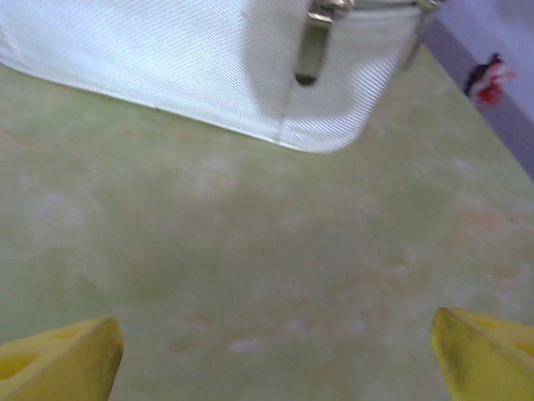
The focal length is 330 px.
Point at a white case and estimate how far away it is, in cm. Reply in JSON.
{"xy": [208, 67], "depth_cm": 16.2}
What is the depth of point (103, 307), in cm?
14.2
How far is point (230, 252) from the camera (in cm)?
16.2
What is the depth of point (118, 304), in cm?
14.3
